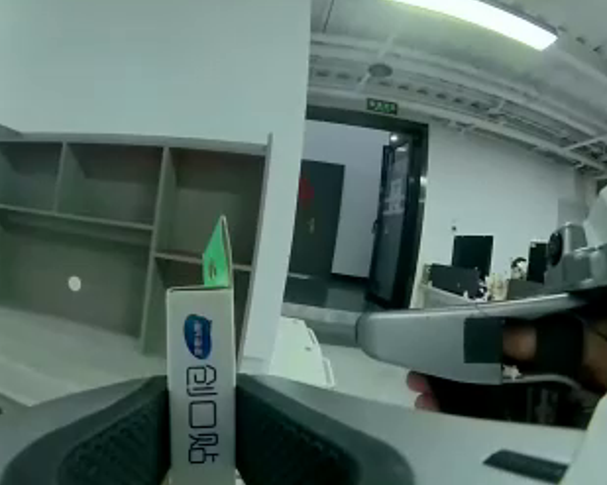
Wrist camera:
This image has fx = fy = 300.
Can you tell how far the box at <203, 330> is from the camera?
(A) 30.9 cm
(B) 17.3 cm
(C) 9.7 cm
(C)
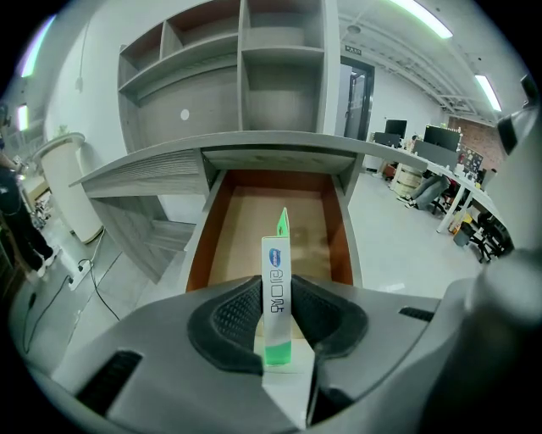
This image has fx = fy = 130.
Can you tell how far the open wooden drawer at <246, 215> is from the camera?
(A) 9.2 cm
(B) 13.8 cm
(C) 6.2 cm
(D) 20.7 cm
(D)
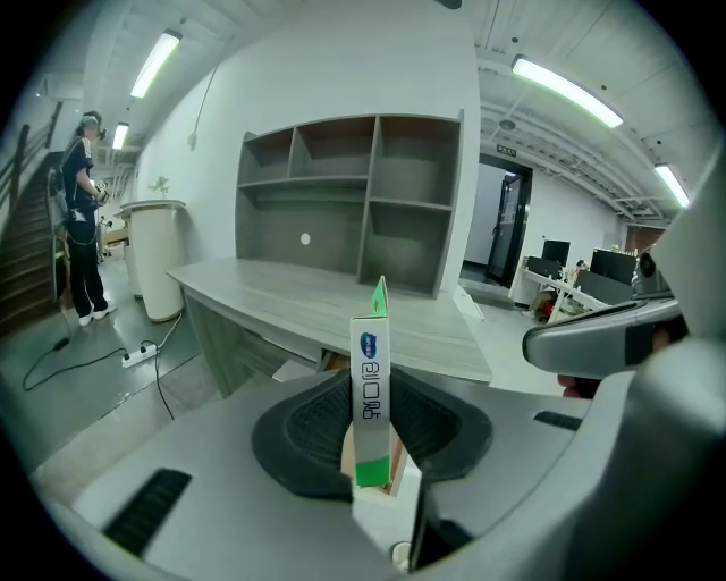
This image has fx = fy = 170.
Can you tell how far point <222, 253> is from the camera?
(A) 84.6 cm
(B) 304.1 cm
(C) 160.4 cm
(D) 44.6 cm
(A)
